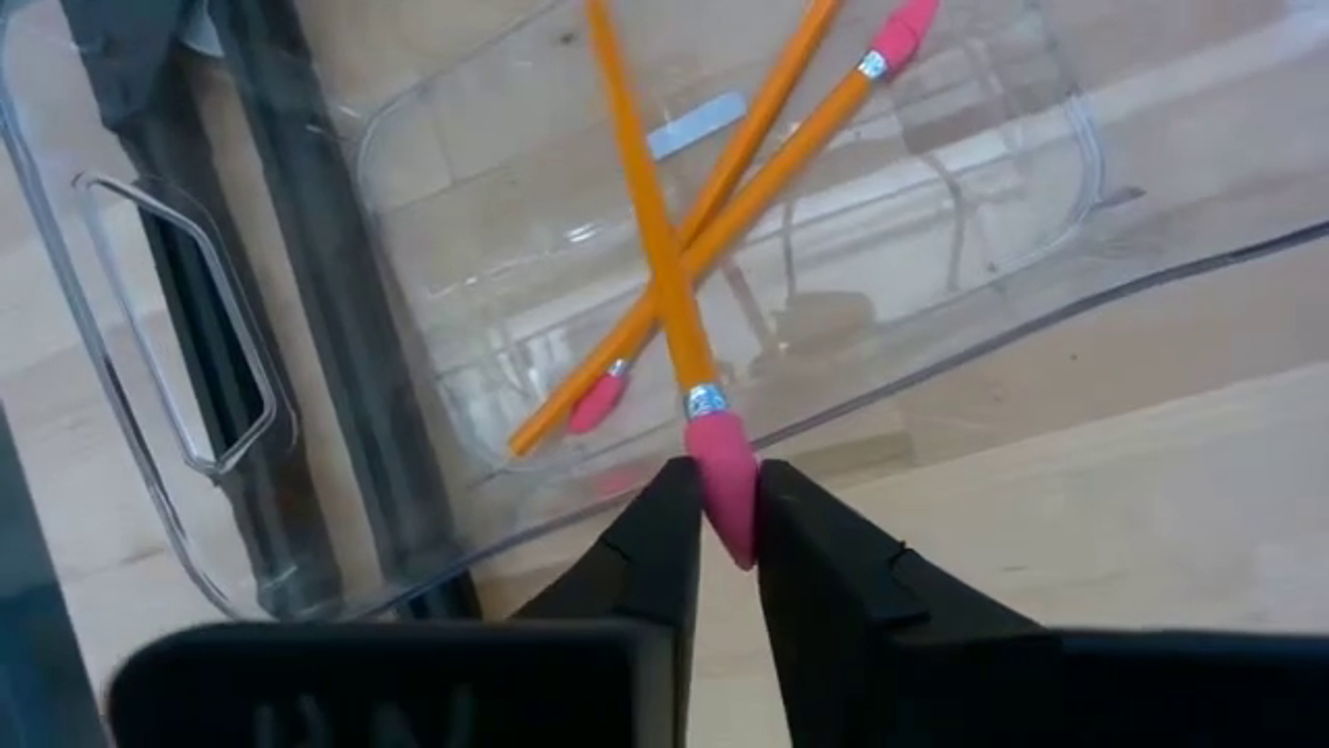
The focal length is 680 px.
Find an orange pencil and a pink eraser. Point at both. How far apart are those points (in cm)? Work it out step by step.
Orange pencil: pixel (727, 460), depth ~ 10.1 cm
Pink eraser: pixel (592, 408), depth ~ 23.7 cm
Difference in the image plane ~ 3.6 cm
Depth difference = 23.7 - 10.1 = 13.6 cm
Straight-line distance = sqrt(difference in the image plane**2 + depth difference**2) = sqrt(3.6**2 + 13.6**2) = 14.1 cm
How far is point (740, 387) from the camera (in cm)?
22.6
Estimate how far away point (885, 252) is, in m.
0.213
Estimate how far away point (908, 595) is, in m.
0.062
